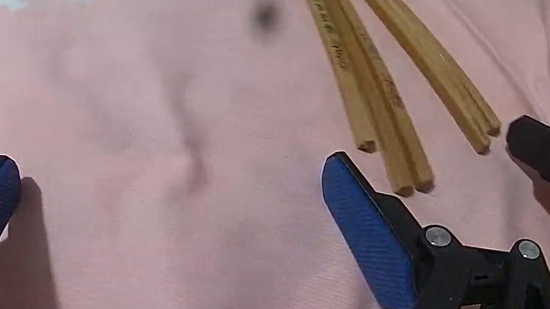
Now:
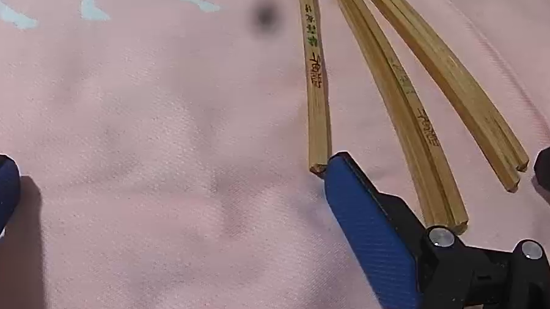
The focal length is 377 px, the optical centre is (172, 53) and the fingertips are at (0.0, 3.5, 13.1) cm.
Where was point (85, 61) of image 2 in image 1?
[73, 38]
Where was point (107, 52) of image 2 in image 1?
[93, 30]
